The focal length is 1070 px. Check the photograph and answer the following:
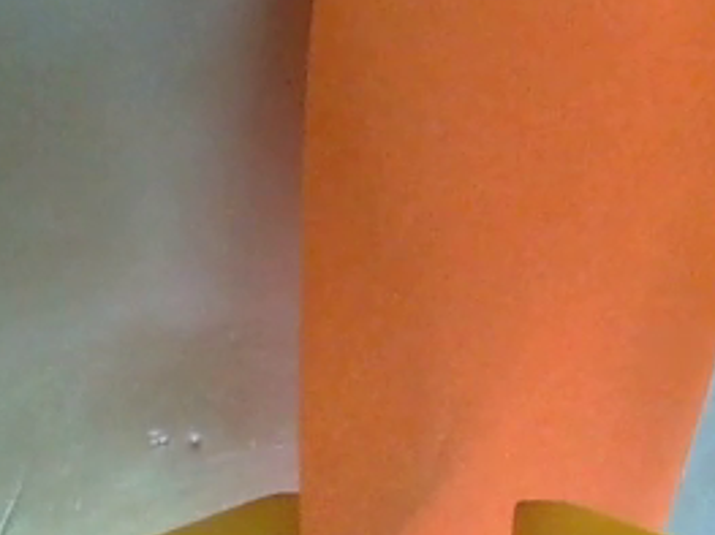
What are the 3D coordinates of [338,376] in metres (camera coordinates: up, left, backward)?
(-0.009, 0.002, -0.094)

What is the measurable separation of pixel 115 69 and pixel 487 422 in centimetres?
6.3

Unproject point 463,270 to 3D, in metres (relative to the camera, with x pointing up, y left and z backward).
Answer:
(0.000, -0.010, -0.100)

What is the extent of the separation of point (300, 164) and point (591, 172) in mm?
39

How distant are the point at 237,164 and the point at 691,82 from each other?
6.1 centimetres

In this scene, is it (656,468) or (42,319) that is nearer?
(42,319)

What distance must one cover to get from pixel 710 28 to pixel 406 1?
4.9 centimetres

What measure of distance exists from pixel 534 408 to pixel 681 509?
3.32 inches

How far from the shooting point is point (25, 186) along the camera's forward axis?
0.222 ft

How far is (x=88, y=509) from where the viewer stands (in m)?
0.09

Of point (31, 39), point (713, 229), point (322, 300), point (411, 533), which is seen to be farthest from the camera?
point (713, 229)

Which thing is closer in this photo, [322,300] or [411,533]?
[322,300]

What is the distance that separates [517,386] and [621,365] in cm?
2.6

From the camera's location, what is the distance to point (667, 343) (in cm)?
14.7

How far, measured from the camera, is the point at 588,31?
0.10 meters

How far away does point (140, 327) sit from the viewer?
0.08 meters

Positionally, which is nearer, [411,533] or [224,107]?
[224,107]

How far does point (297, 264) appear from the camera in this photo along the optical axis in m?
0.09

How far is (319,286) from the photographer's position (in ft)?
0.29

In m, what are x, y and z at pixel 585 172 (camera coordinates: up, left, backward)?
(0.010, -0.023, -0.109)

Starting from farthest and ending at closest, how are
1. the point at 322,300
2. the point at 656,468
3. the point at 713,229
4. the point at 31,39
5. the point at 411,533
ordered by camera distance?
the point at 656,468 → the point at 713,229 → the point at 411,533 → the point at 322,300 → the point at 31,39

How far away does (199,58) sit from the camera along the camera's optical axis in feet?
0.23

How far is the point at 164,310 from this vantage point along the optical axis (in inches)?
3.20
